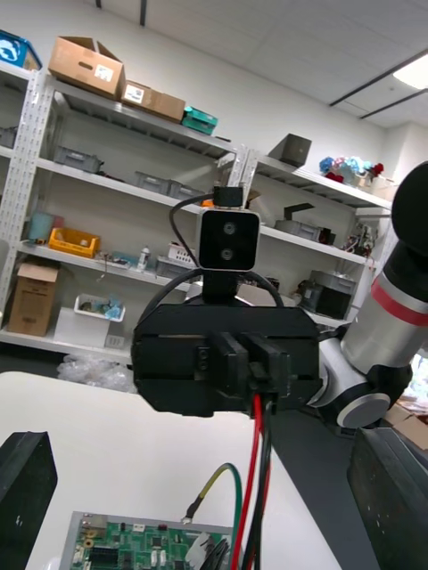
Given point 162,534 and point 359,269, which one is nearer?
point 162,534

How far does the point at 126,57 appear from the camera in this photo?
261.0 cm

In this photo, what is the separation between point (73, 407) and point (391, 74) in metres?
2.736

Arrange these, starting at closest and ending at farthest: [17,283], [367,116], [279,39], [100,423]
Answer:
[100,423] < [279,39] < [17,283] < [367,116]

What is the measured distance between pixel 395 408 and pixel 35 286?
2914 millimetres

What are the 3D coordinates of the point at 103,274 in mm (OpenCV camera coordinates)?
(-890, -74, 2907)

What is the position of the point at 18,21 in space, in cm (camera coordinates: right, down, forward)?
(-136.3, -185.8, 245.0)

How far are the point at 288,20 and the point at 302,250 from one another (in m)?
1.919

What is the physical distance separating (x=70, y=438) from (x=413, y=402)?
2.983 m

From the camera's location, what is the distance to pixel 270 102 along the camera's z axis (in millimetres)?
2882

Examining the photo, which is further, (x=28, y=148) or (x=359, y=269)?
(x=359, y=269)

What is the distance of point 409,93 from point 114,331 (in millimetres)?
2914

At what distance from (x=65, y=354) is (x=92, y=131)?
179.4 centimetres

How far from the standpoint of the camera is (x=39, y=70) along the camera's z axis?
2.282 metres

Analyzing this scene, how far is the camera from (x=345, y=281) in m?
3.040

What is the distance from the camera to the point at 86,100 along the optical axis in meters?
2.325

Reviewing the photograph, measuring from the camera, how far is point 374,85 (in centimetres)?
252.5

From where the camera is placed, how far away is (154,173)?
2959 mm

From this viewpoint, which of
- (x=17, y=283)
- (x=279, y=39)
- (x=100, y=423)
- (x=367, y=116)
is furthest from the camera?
(x=367, y=116)

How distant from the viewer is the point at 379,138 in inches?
124.03

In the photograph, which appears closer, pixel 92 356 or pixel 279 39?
pixel 279 39

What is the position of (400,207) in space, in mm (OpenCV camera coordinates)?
(210, -84, 385)

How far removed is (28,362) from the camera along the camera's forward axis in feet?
8.251
